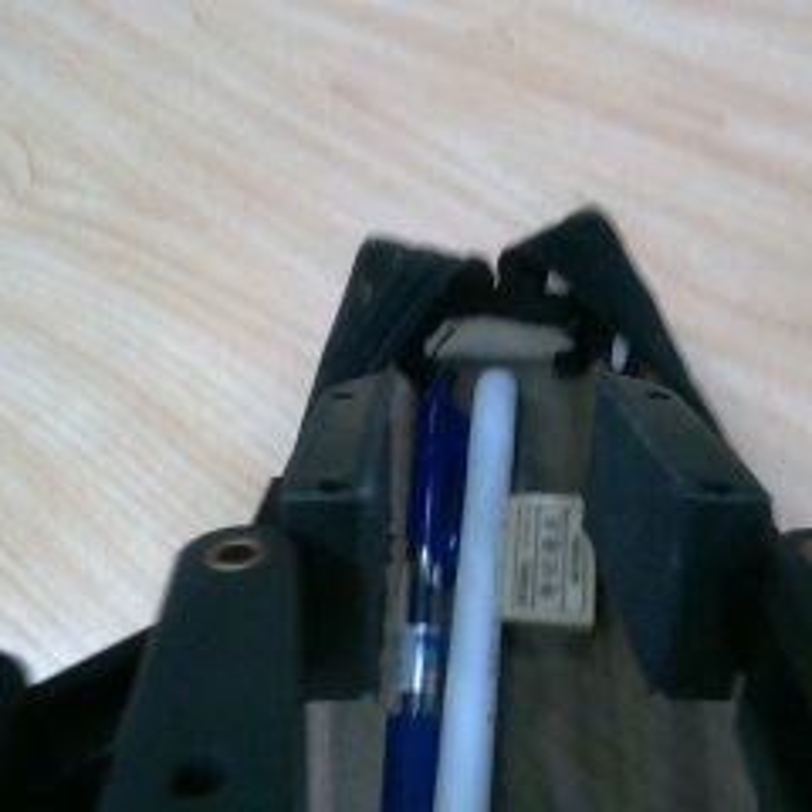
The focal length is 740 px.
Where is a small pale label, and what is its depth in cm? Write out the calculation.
Position in the image: (546, 543)
Endpoints: (548, 495), (548, 624)
Apparent size = 624 - 495 = 129 px
Actual size ~ 3.4 cm
Depth = focal length * actual size / apparent size = 740 * 3.4 / 129 = 19.5 cm
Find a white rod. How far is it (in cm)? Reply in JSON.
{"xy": [471, 678], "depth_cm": 17.6}
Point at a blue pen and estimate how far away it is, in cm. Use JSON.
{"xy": [441, 427], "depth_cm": 20.8}
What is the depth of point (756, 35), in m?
0.28
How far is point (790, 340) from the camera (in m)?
0.22
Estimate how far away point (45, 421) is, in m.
0.24
